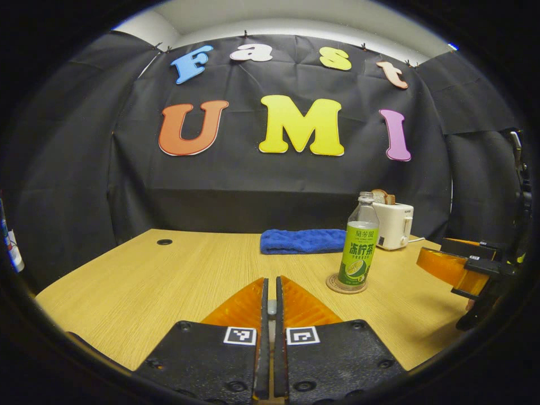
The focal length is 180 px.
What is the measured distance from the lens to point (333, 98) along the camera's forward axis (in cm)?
65.1

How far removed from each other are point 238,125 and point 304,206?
0.445m

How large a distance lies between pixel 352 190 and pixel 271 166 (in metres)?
0.340

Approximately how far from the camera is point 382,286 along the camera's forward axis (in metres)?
0.281

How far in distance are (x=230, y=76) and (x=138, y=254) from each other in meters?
0.914

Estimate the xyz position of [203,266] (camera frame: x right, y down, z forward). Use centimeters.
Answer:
(-15.9, 17.3, 38.2)

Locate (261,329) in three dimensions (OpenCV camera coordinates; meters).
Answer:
(-0.005, 0.075, 0.072)

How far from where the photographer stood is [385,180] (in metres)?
0.671

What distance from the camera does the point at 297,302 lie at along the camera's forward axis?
0.330 ft

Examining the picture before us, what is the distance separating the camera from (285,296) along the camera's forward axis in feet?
0.366

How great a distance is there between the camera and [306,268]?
399mm

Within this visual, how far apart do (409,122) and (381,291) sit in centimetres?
89.1

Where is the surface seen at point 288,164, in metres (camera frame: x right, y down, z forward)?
(0.070, -0.162, 0.657)

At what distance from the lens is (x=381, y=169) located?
660mm

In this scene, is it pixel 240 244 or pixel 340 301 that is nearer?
pixel 340 301

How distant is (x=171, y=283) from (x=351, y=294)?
13.90 inches

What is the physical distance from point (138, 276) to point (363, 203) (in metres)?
0.474

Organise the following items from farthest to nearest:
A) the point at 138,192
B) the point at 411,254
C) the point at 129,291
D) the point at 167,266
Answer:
the point at 138,192 > the point at 411,254 > the point at 167,266 > the point at 129,291

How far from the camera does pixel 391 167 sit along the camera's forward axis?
661mm

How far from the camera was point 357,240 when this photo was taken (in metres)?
0.264

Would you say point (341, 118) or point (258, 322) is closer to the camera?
point (258, 322)

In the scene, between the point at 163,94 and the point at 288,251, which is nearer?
the point at 288,251

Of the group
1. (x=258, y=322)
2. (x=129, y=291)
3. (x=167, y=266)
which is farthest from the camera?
(x=167, y=266)
